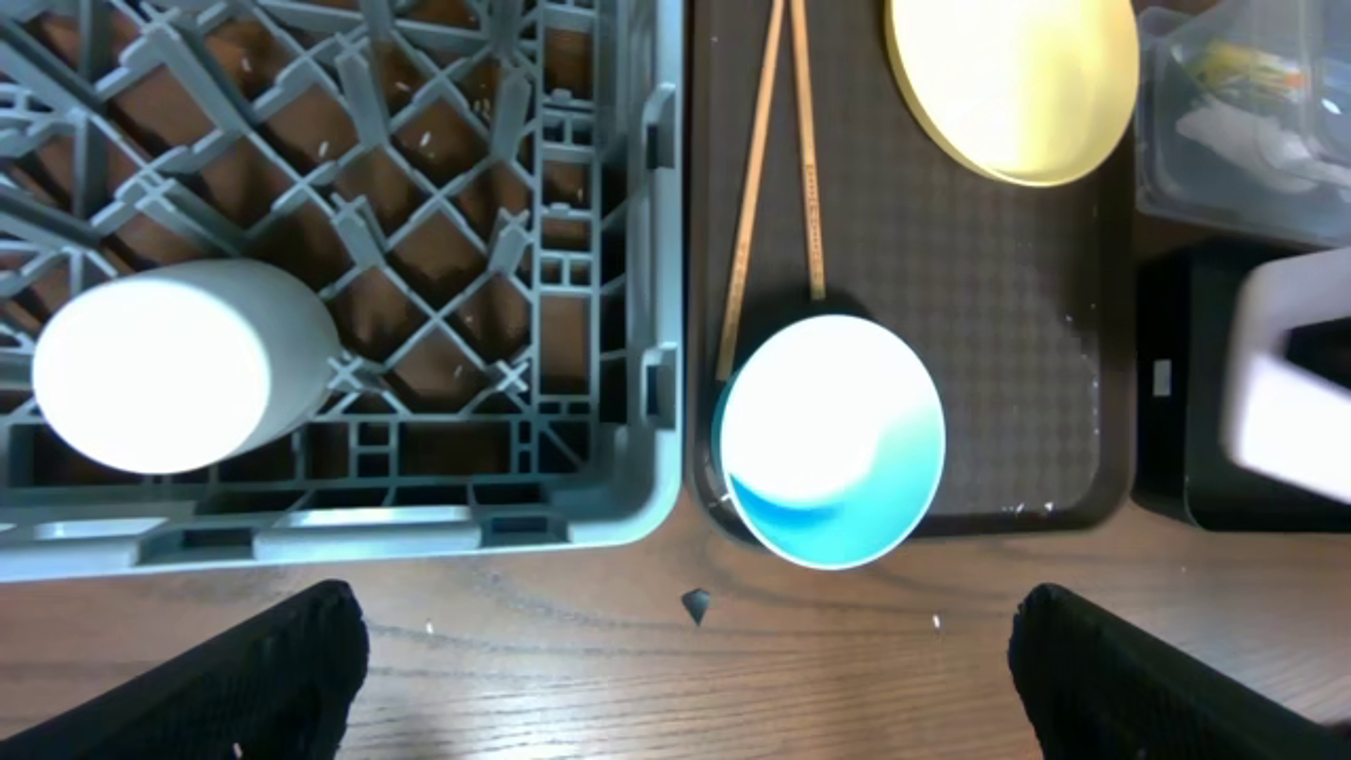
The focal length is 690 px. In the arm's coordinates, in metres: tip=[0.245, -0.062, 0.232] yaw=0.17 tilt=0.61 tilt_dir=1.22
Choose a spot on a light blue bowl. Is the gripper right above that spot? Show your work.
Light blue bowl: pixel (828, 425)
Going straight down, the gripper lands at: (511, 483)
Offset right in the image: about 0.164 m
Offset up in the image: about 0.028 m
Image right, in the arm's axes = (cos(yaw), sin(yaw)) = (cos(0.17), sin(0.17)) = (0.986, 0.169)
Image up, in the arm's axes = (-sin(yaw), cos(yaw)) = (-0.169, 0.986)
Move = offset right * image right + offset up * image up = 0.164 * (0.986, 0.169) + 0.028 * (-0.169, 0.986) = (0.157, 0.055) m
New position = tip + move = (0.245, -0.062) + (0.157, 0.055) = (0.402, -0.007) m
Length of the move = sqrt(0.157^2 + 0.055^2) = 0.166 m
Lined up (within 0.02 m)? 0.166 >= 0.02, so no
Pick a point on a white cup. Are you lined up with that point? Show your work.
White cup: pixel (184, 351)
Going straight down, the gripper lands at: (511, 483)
Offset right in the image: about -0.101 m
Offset up in the image: about 0.046 m
Image right, in the arm's axes = (cos(yaw), sin(yaw)) = (cos(0.17), sin(0.17)) = (0.986, 0.169)
Image up, in the arm's axes = (-sin(yaw), cos(yaw)) = (-0.169, 0.986)
Move = offset right * image right + offset up * image up = -0.101 * (0.986, 0.169) + 0.046 * (-0.169, 0.986) = (-0.107, 0.028) m
New position = tip + move = (0.245, -0.062) + (-0.107, 0.028) = (0.138, -0.034) m
Length of the move = sqrt((-0.107)^2 + 0.028^2) = 0.111 m
Lined up (within 0.02 m)? 0.111 >= 0.02, so no
